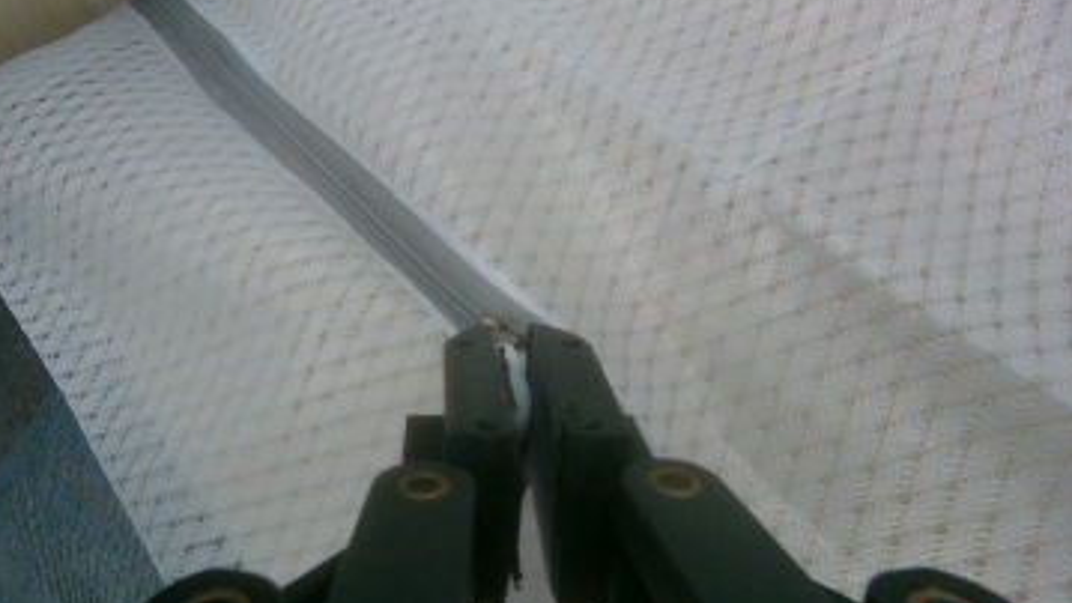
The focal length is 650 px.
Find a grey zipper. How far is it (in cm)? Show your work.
Pixel: (443, 276)
Edge pixels: (314, 187), (345, 151)
Size in the image = sqrt((345 - 314)^2 + (187 - 151)^2) = 48 px
True size ≈ 1.3 cm
Distance from the camera = focal length * true size / size in the image = 650 * 1.3 / 48 = 17.6 cm
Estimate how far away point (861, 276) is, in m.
0.135
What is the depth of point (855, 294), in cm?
13.4
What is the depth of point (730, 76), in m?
0.157
